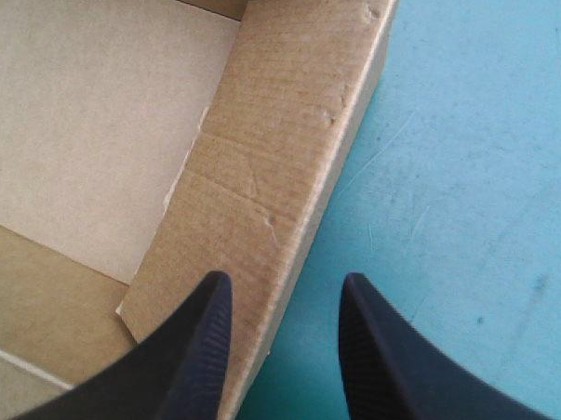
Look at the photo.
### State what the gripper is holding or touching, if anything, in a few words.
Nothing clearly held; one finger overlaps a box edge

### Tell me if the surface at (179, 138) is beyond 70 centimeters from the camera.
no

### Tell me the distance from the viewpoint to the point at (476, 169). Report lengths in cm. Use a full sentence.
The camera is separated from the point at (476, 169) by 26.1 centimeters.

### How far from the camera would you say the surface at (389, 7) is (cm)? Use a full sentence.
The camera's distance to the surface at (389, 7) comes out to 14.9 centimeters.

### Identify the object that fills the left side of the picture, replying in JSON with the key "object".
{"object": "open cardboard box"}

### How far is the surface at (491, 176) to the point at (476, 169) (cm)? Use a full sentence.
The segment joining the surface at (491, 176) and the point at (476, 169) has a length of 0.9 centimeters.

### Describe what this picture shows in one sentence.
Two dark, blurry gripper fingers are seen close up over the edge of an open brown cardboard box, with a scuffed blue surface to the right.

